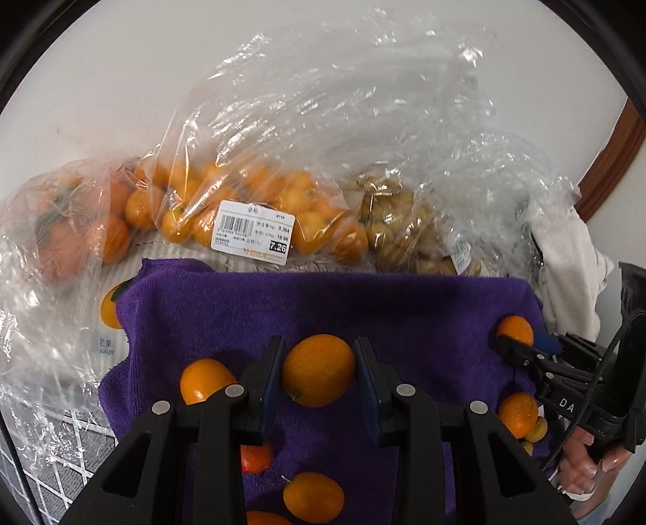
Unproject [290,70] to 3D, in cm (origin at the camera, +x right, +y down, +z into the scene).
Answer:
(-2.0, -15.0, 13.0)

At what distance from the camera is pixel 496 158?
184 mm

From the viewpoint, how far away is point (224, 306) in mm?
130

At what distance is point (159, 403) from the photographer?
6.4 centimetres

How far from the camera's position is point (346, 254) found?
187 millimetres

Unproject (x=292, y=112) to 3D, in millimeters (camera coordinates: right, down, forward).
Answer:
(-20, -126, 155)

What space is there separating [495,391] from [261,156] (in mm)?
269

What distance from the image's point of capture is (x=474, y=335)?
0.180 metres

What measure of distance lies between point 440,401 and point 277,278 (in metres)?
0.142

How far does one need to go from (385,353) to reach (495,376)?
11.4cm

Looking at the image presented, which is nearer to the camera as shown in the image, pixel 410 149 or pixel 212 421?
pixel 212 421

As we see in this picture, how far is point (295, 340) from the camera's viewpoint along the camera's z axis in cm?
14.9

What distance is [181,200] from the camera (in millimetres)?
155

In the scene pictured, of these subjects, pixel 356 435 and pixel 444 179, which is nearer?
pixel 356 435

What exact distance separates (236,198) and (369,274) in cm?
10.6

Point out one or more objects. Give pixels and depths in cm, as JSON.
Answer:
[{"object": "purple towel", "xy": [363, 307], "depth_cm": 15.5}, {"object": "price label", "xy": [250, 210], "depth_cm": 16.3}, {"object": "oval kumquat", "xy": [317, 370], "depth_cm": 9.9}]

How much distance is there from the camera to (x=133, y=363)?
0.095m
